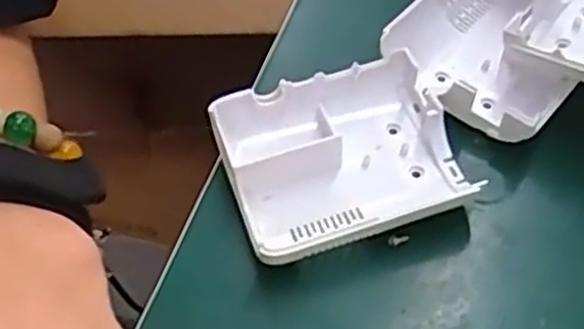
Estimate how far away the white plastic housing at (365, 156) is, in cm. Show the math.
Opposite edges: (230, 184), (443, 113)
True size ~ 8.0 cm
Size in pixels = sqrt((443 - 230)**2 + (184 - 113)**2) = 225 px
Focal length ~ 780 px
Depth = focal length * true size / size in pixels = 780 * 8.0 / 225 = 27.7 cm
